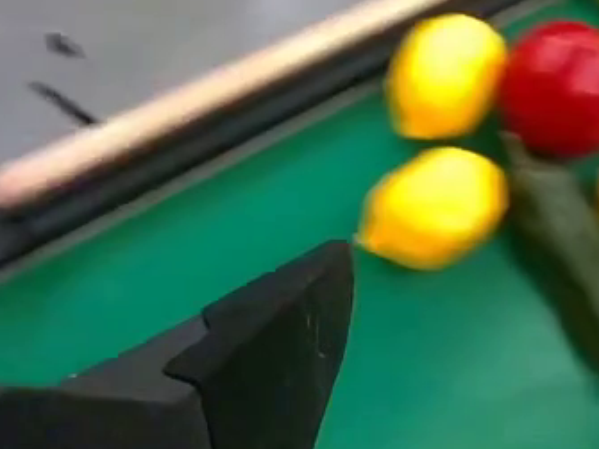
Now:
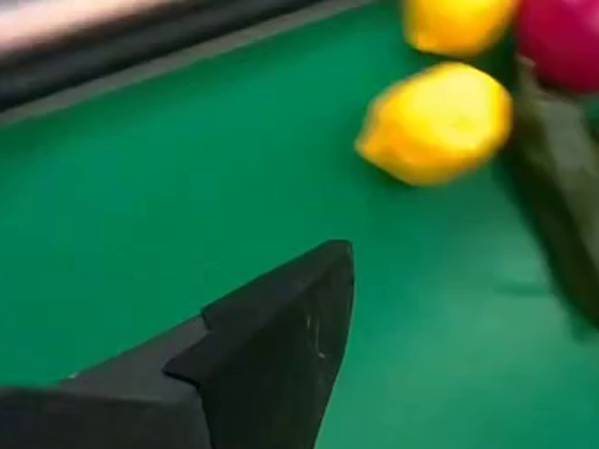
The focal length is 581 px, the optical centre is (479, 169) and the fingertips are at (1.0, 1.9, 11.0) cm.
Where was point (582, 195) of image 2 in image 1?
[584, 258]
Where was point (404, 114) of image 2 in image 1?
[399, 205]
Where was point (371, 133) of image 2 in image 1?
[369, 225]
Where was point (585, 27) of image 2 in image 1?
[563, 96]
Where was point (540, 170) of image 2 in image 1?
[542, 239]
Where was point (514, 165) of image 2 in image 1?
[517, 237]
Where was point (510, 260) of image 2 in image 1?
[524, 330]
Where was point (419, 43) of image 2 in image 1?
[406, 133]
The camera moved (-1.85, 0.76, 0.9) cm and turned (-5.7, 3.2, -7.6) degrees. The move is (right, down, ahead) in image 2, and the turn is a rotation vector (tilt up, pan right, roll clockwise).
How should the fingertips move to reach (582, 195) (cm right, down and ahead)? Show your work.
In image 1: (584, 258)
Lens distortion: small
Without the rotation = (584, 258) rotated by (5.7, -3.2, 7.6) degrees = (541, 210)
Parallax in x = 541 - 582 = -41 px
Pixels from centre = 541 - 479 = 62 px
Depth = (focal length · move right - pixels from centre · move ahead) / parallax = (581 · (-1.85) - 62 · 0.9) / (-41) = (-1074.85 - 55.8) / (-41) = -1130.65 / (-41) = 27.6 cm
Right of the camera = (x - centre x) · depth / focal length = (582 - 479) · 27.6 / 581 = 4.9 cm
Down from the camera = (y - centre y) · depth / focal length = (195 - 169) · 27.6 / 581 = 1.2 cm
From the fingertips = (right, down, depth) - fingertips = (4.9, 1.2, 27.6) - (1.0, 1.9, 11.0) = (3.9, -0.7, 16.6) cm
Would the fingertips close on that exact spot? no
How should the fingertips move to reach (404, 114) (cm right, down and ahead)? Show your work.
In image 1: (399, 205)
Lens distortion: small
Without the rotation = (399, 205) rotated by (5.7, -3.2, 7.6) degrees = (365, 134)
Parallax in x = 365 - 404 = -39 px
Pixels from centre = 365 - 479 = -114 px
Depth = (focal length · move right - pixels from centre · move ahead) / parallax = (581 · (-1.85) - (-114) · 0.9) / (-39) = (-1074.85 - (-102.6)) / (-39) = -972.25 / (-39) = 24.9 cm
Right of the camera = (x - centre x) · depth / focal length = (404 - 479) · 24.9 / 581 = -3.2 cm
Down from the camera = (y - centre y) · depth / focal length = (114 - 169) · 24.9 / 581 = -2.4 cm
From the fingertips = (right, down, depth) - fingertips = (-3.2, -2.4, 24.9) - (1.0, 1.9, 11.0) = (-4.2, -4.3, 13.9) cm
Would the fingertips close on that exact spot? no
